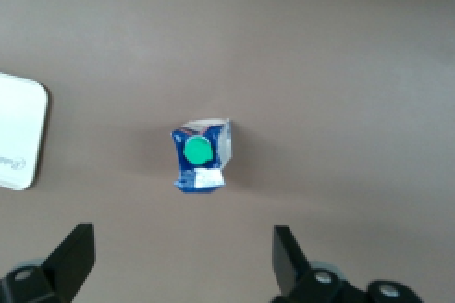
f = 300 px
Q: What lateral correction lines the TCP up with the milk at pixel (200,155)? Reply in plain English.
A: 0.5 centimetres right or so.
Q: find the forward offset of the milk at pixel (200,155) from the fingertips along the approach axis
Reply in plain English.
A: 19.5 centimetres forward.
